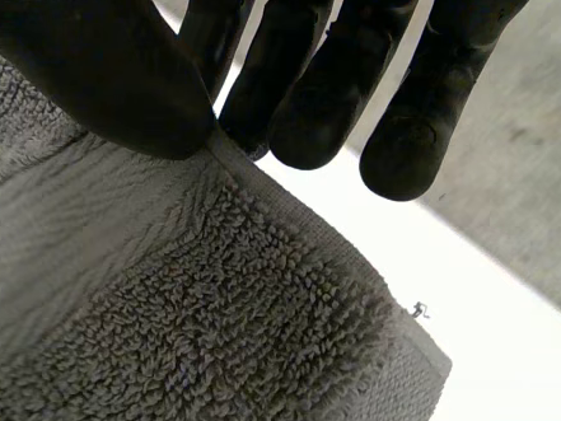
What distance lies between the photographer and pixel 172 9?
56.9 centimetres

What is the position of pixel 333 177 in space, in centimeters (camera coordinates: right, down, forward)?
(4.8, -3.0, 46.3)

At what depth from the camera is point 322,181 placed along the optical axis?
0.45 m

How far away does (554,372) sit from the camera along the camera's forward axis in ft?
1.34

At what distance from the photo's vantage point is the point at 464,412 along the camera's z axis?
12.55 inches

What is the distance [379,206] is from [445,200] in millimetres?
86

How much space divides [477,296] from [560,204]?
0.408ft

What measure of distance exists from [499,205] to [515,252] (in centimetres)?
4.9

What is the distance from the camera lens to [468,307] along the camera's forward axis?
1.358 feet

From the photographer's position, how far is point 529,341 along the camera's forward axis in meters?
0.42

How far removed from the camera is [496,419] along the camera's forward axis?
0.33 m

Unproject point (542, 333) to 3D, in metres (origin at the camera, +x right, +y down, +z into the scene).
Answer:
(0.222, 0.105, 0.444)

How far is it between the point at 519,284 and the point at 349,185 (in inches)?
7.51

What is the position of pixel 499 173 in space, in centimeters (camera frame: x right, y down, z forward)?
(20.4, -3.5, 48.5)

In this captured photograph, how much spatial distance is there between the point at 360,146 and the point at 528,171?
156 mm

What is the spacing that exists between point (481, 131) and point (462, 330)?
0.20 m

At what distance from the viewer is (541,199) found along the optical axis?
0.48m

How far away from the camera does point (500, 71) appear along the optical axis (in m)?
0.46
